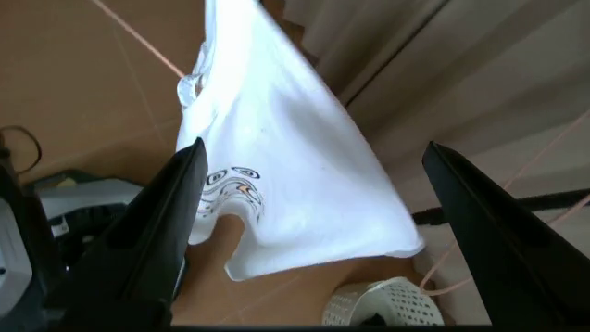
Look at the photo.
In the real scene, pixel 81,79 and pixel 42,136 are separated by 10.1 inches, point to point.
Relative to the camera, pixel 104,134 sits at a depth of 44.0 inches.
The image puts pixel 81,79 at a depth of 44.7 inches.
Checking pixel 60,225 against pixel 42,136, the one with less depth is pixel 60,225.
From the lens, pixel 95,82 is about 45.2 inches away.
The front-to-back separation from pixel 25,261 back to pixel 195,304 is 31.3 inches.
